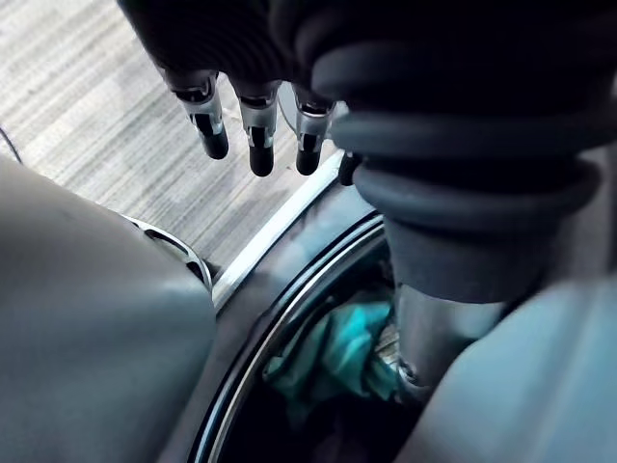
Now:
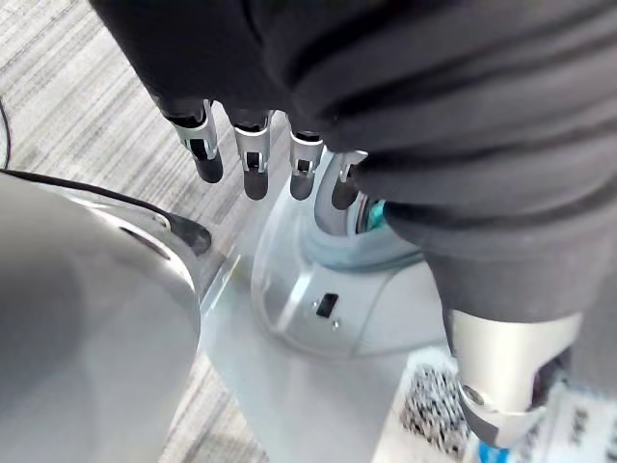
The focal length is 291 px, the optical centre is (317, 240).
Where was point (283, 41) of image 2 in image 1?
on the gripper
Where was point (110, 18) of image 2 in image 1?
on the gripper
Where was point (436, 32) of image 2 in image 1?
on the gripper
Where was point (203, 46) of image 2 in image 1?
on the gripper
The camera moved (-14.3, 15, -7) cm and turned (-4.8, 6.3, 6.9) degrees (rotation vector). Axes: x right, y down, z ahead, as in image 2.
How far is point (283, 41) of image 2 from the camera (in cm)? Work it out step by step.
Same point in image 1: it moves with the camera, so can't triangulate
Estimated depth ≈ 5.5 cm
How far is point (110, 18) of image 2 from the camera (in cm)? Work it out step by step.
Same point in image 1: it moves with the camera, so can't triangulate
Estimated depth ≈ 6.6 cm
